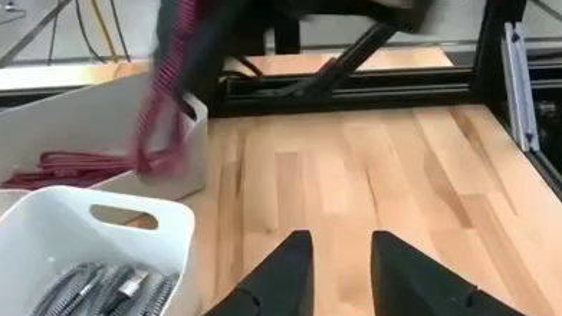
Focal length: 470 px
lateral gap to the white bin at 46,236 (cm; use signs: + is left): +21
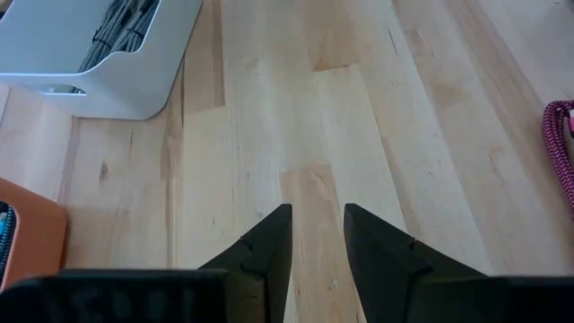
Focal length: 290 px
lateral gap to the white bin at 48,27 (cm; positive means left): +26
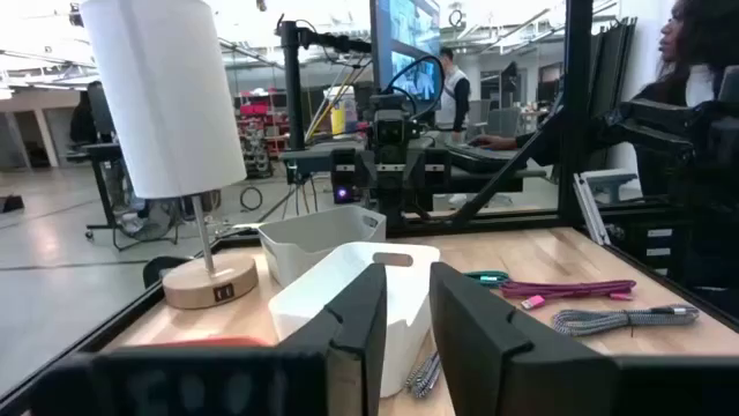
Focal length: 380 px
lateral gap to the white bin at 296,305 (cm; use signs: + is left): +9
